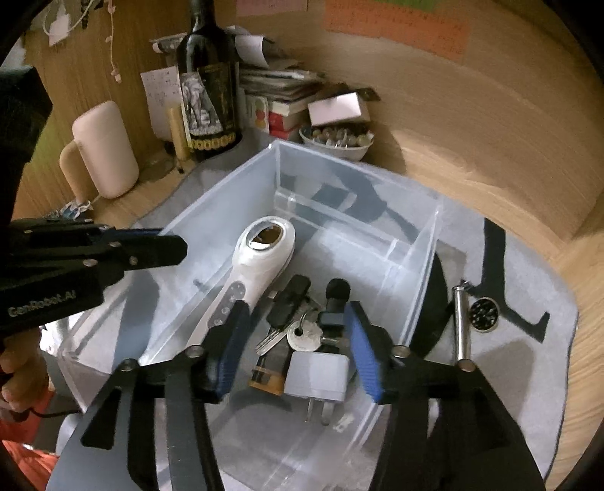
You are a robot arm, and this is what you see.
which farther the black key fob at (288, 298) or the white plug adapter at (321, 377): the black key fob
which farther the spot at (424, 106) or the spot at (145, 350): the spot at (424, 106)
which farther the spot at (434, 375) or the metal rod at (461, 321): the metal rod at (461, 321)
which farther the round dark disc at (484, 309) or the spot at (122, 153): the spot at (122, 153)
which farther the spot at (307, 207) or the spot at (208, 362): the spot at (307, 207)
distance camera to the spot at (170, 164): 34.0 cm
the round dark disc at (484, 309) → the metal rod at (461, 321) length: 3.0 cm
